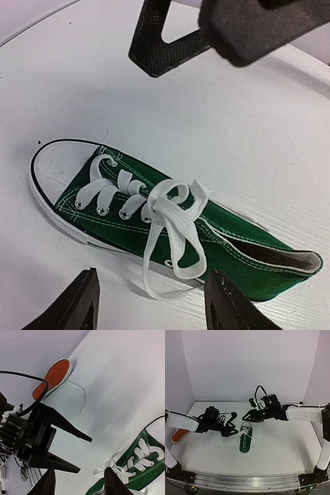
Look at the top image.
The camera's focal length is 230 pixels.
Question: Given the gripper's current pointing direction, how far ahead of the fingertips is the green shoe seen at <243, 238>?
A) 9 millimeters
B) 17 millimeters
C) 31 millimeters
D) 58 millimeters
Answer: D) 58 millimeters

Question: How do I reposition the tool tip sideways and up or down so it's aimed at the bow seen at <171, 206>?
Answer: 9 millimeters right and 7 millimeters up

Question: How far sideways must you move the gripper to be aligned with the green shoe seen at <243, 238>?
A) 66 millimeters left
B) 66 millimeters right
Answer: B) 66 millimeters right

